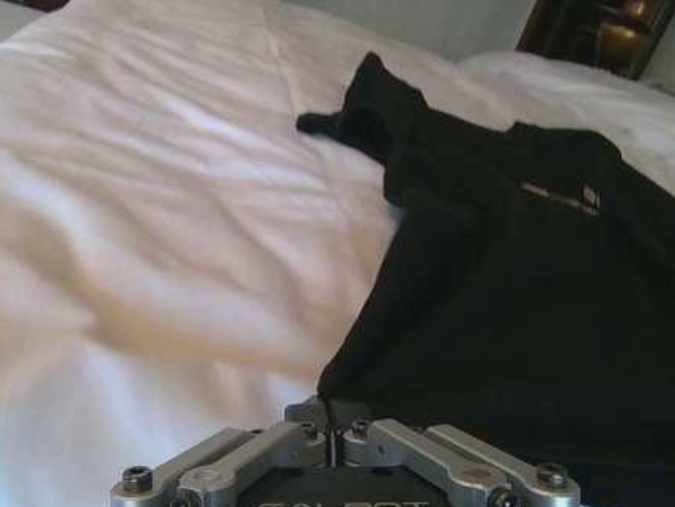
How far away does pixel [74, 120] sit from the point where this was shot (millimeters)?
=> It's roughly 421 millimeters from the lens.
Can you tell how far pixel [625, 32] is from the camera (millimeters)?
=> Its depth is about 2599 millimeters.
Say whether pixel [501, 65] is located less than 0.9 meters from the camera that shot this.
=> no
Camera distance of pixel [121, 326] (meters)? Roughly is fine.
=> It's roughly 0.26 meters from the lens.
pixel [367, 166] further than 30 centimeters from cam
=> yes
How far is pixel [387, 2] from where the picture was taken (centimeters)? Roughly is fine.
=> It's about 366 centimeters away.
